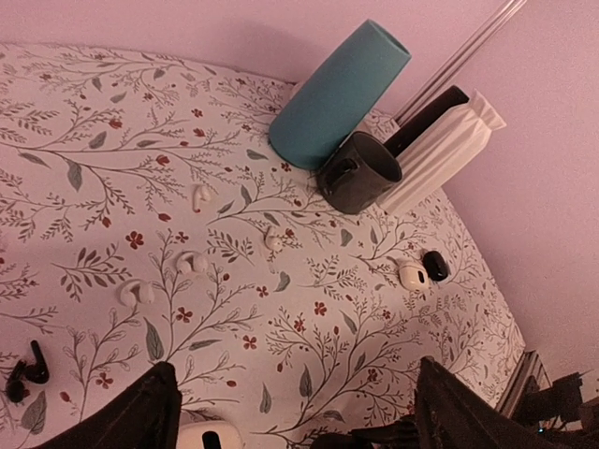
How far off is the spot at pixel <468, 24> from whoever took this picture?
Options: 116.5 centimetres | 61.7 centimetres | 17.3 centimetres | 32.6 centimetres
61.7 centimetres
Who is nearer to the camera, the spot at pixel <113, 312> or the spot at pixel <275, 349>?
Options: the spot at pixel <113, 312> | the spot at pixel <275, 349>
the spot at pixel <113, 312>
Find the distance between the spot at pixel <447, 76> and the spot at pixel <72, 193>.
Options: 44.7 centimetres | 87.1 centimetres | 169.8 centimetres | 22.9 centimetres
87.1 centimetres
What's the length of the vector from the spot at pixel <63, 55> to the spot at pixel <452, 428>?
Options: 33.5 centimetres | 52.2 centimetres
52.2 centimetres
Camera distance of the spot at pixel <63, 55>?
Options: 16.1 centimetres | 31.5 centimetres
31.5 centimetres
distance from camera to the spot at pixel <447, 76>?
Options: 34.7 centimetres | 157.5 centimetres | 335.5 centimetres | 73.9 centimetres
73.9 centimetres
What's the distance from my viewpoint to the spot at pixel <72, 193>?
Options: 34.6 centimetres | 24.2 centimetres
24.2 centimetres
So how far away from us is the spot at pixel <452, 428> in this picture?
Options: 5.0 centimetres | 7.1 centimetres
7.1 centimetres
